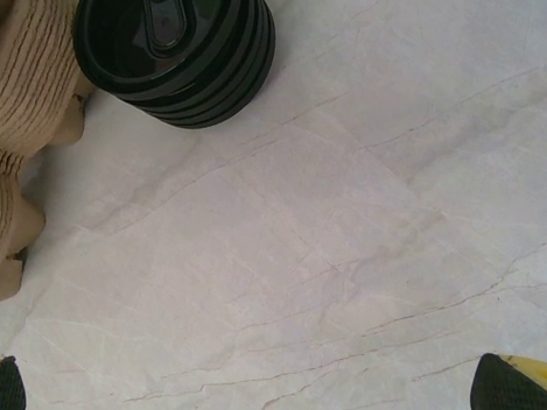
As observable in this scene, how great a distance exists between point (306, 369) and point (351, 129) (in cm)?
12.4

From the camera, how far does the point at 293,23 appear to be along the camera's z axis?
0.265 metres

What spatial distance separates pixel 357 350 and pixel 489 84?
14.2 centimetres

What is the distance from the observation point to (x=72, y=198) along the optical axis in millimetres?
288

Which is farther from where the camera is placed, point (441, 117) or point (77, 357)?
point (77, 357)

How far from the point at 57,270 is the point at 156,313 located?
3.07 inches

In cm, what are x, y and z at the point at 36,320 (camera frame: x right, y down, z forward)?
(-15.0, 7.4, 27.9)

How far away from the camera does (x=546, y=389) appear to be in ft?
0.247

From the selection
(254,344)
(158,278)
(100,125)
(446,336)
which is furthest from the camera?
(100,125)

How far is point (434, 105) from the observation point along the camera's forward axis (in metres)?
0.233

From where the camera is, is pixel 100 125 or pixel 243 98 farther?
pixel 100 125

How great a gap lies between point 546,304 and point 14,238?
27.1 cm

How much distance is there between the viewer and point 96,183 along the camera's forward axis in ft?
0.934

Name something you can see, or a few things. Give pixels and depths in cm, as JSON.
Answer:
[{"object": "table", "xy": [338, 219], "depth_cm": 23.6}]

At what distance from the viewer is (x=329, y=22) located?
0.258m

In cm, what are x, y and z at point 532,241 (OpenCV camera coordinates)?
(11.4, 1.6, 20.9)

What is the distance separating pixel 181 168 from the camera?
268 millimetres

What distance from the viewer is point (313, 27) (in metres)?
0.260
